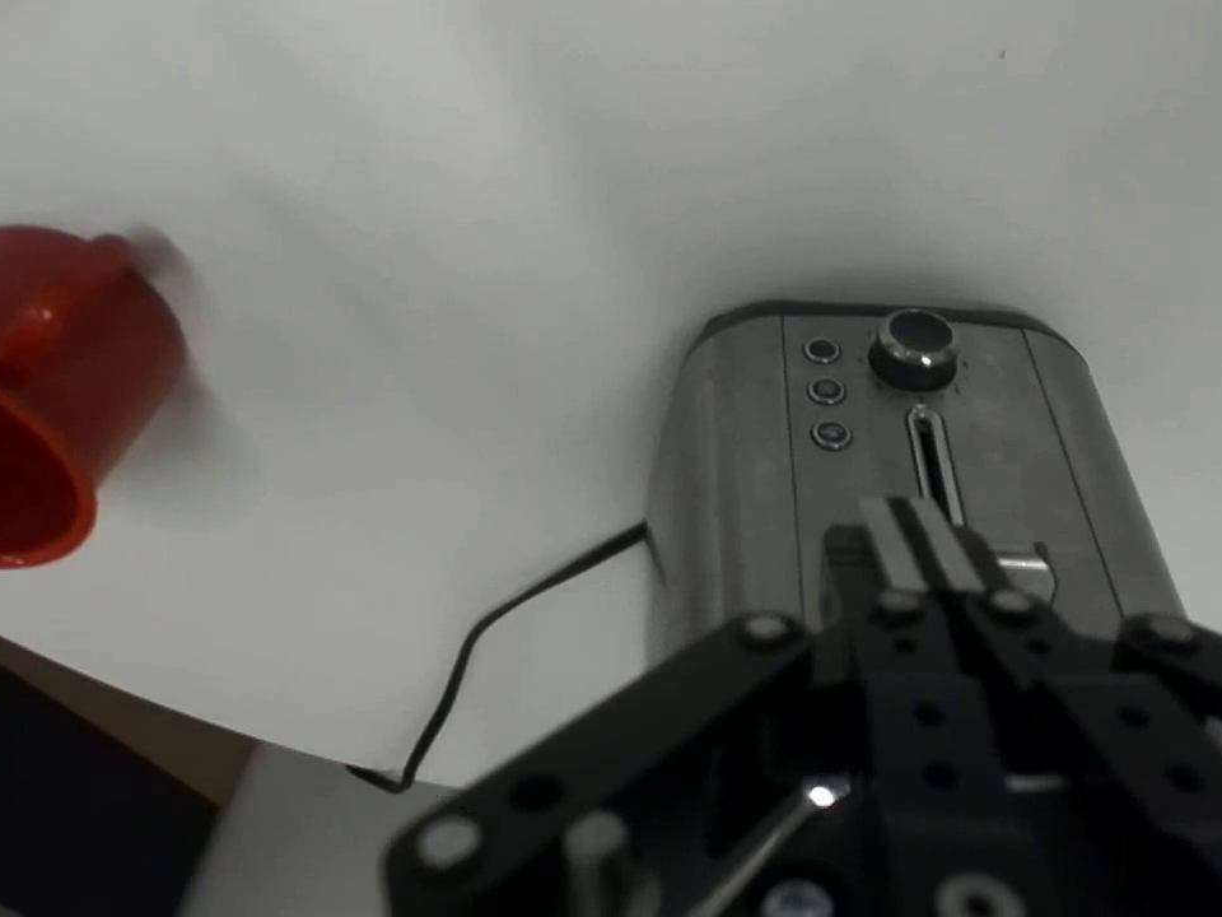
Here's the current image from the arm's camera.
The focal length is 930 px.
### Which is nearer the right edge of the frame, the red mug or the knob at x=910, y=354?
The knob.

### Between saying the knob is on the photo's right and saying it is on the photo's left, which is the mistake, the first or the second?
The second.

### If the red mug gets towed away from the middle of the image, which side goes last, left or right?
Right.

